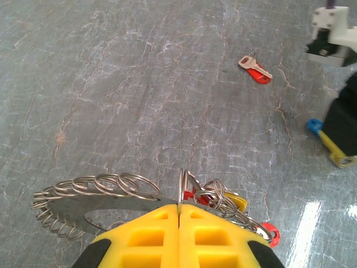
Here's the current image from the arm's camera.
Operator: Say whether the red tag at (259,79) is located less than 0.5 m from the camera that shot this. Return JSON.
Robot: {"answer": true}
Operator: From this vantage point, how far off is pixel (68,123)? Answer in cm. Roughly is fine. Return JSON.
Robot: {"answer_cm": 28}
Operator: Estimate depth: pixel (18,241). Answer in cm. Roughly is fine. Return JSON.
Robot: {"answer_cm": 21}
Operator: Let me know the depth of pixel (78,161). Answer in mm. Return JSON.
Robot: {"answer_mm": 254}
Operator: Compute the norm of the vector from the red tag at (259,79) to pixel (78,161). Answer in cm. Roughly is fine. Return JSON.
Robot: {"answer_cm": 26}
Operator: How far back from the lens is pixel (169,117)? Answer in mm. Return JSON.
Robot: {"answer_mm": 280}
